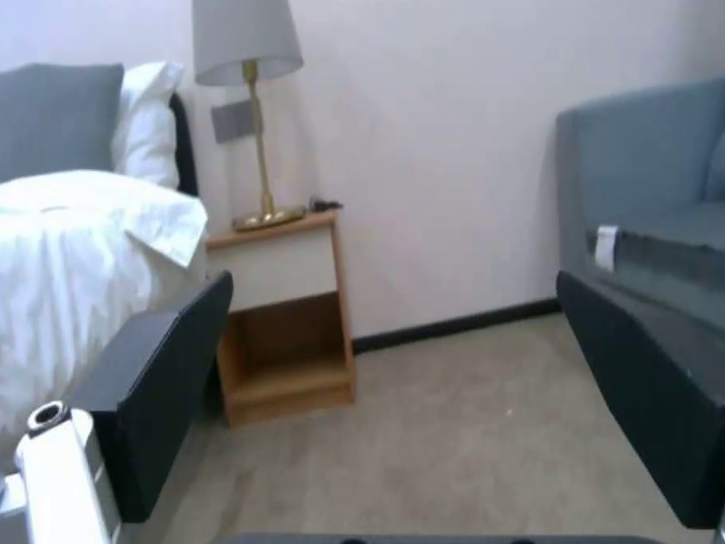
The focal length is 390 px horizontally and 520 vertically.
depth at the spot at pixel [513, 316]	152.6 cm
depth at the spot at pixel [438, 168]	144.1 cm
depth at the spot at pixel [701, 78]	125.5 cm
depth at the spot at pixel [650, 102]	126.5 cm
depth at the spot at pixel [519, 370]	121.1 cm
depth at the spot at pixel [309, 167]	142.5 cm
